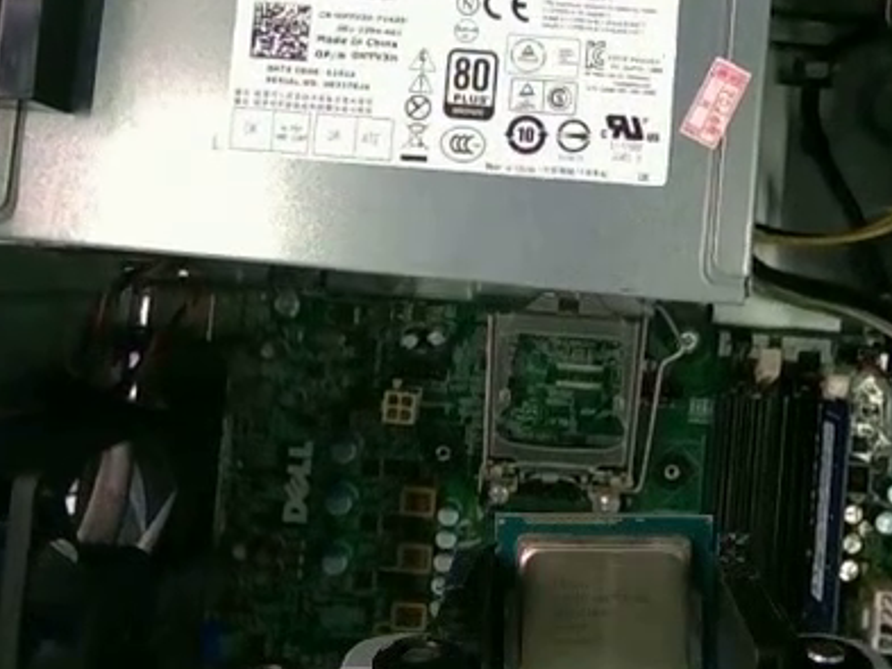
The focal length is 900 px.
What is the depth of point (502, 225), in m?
0.156
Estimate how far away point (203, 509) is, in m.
0.240
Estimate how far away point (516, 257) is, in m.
0.156
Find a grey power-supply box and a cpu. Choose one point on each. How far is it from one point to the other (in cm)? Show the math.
Grey power-supply box: at (393, 62), depth ≈ 15.7 cm
Cpu: at (602, 627), depth ≈ 15.1 cm
Gap in the image plane ≈ 10.3 cm
Depth gap = 15.7 - 15.1 = 0.6 cm
Distance = √(gap in the image plane² + depth gap²) = √(10.3² + 0.6²) = 10.3 cm
